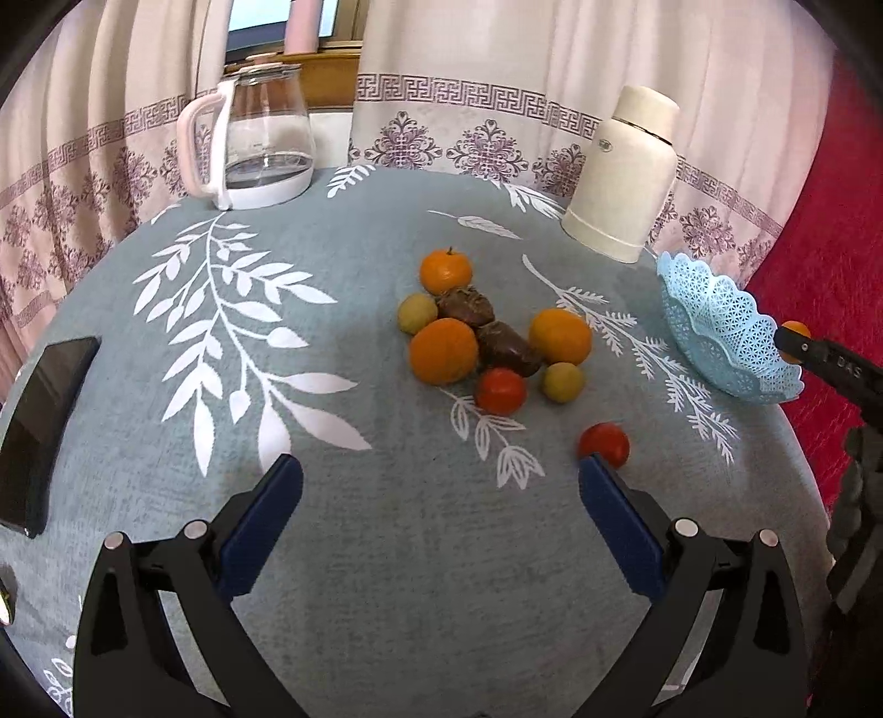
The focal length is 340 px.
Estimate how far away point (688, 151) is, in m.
0.511
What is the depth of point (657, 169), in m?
0.309
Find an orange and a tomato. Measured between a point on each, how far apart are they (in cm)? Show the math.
Orange: at (442, 352), depth ≈ 18.2 cm
Tomato: at (608, 439), depth ≈ 16.2 cm
Difference across the image ≈ 10.0 cm
Depth difference = 18.2 - 16.2 = 2.0 cm
Distance = √(difference across the image² + depth difference²) = √(10.0² + 2.0²) = 10.2 cm
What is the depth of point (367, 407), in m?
0.181
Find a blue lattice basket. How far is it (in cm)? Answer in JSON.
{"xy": [716, 322], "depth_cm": 31.1}
